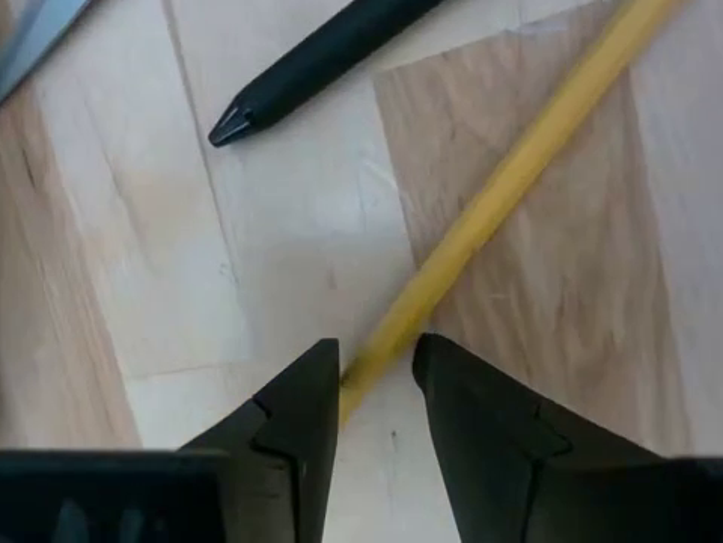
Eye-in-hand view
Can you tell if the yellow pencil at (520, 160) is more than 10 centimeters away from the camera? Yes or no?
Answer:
no
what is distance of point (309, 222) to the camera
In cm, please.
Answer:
9.3 centimeters
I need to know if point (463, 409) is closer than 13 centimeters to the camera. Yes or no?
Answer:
yes
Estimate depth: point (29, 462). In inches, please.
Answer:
1.3 inches
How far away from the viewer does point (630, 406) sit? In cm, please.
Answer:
9.2 centimeters
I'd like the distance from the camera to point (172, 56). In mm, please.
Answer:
90 millimeters
